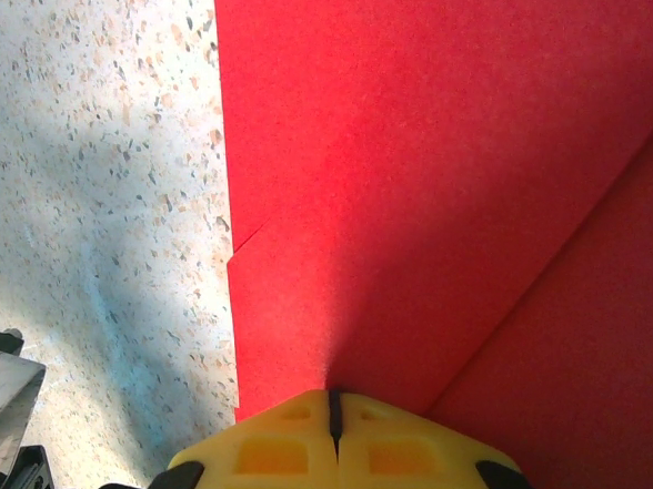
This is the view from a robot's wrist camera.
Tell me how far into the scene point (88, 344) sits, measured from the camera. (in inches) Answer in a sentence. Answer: Judging by eye, point (88, 344) is 7.3 inches from the camera.
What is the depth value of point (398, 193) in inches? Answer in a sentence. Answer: From the viewpoint of this photo, point (398, 193) is 2.7 inches away.
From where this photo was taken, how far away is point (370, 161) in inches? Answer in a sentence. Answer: The depth of point (370, 161) is 2.8 inches.
